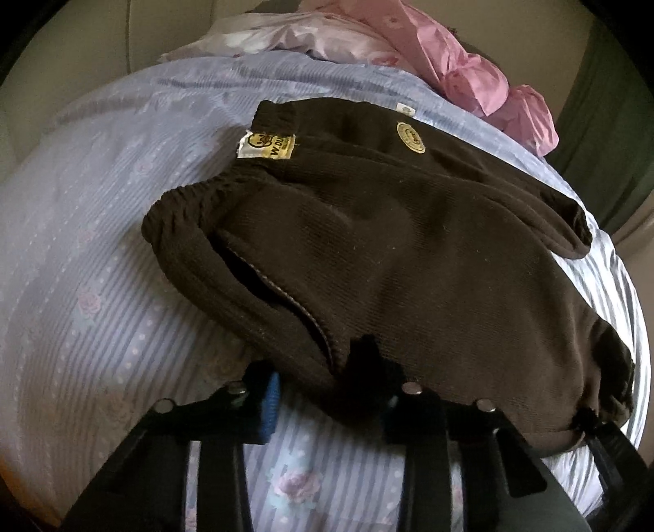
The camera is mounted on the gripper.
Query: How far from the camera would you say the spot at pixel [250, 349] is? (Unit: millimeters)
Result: Depth: 123 millimeters.
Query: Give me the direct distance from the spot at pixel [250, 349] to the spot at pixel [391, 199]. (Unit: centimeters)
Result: Roughly 12.8 centimeters.
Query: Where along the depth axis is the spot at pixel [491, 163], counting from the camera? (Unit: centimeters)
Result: Roughly 26.9 centimeters.
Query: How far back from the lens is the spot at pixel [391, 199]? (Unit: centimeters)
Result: I'd estimate 15.9 centimeters.
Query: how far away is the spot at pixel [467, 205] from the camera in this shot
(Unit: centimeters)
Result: Its depth is about 16.4 centimeters.
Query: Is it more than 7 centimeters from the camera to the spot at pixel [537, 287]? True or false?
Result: True.
